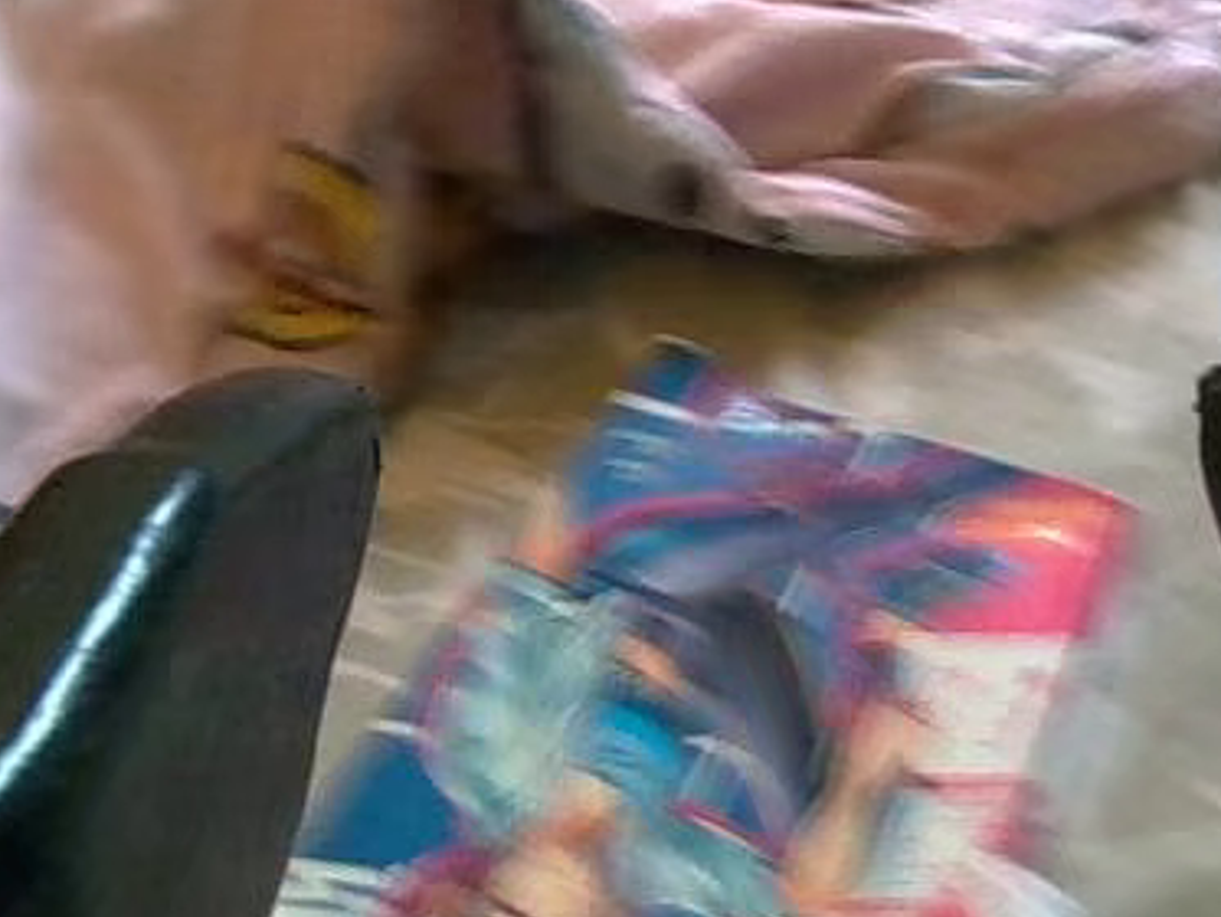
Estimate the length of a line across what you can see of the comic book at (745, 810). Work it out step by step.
Actual size: about 13.7 cm
Edges: (404, 689), (959, 886)
Size in pixels = sqrt((959 - 404)^2 + (886 - 689)^2) = 589 px
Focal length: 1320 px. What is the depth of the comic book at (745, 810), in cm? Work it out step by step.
Distance = focal length * actual size / size in pixels = 1320 * 13.7 / 589 = 30.7 cm
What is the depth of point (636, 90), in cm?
38.2
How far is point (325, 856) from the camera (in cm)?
28.5
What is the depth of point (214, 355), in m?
0.38
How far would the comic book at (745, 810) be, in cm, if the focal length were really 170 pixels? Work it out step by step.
Distance = focal length * actual size / size in pixels = 170 * 13.7 / 589 = 4.0 cm
